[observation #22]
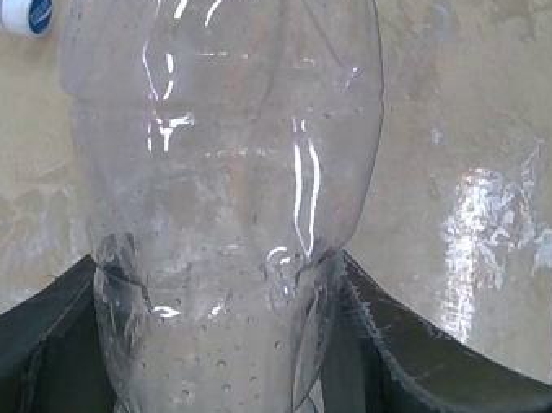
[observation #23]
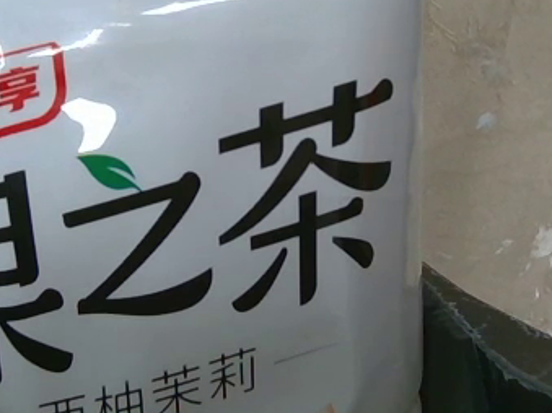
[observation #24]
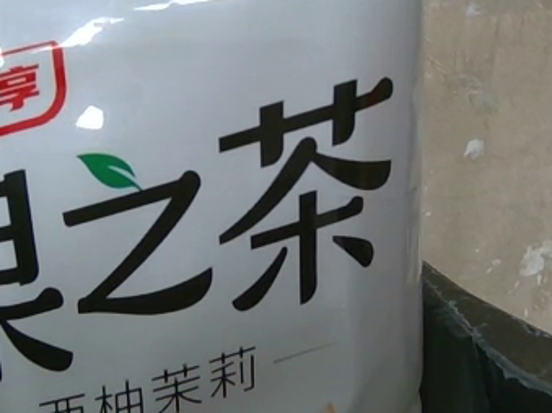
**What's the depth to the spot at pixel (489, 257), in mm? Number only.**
293

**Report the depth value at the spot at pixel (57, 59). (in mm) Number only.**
68

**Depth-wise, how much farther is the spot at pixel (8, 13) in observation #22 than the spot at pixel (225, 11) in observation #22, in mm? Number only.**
247

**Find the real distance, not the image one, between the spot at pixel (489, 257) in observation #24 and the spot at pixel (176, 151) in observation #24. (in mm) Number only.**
247

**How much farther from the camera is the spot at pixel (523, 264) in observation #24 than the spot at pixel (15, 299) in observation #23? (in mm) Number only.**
210

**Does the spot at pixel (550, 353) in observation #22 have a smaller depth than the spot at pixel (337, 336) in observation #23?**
No

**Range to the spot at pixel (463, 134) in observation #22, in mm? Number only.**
351

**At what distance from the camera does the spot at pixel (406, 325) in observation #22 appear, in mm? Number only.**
96

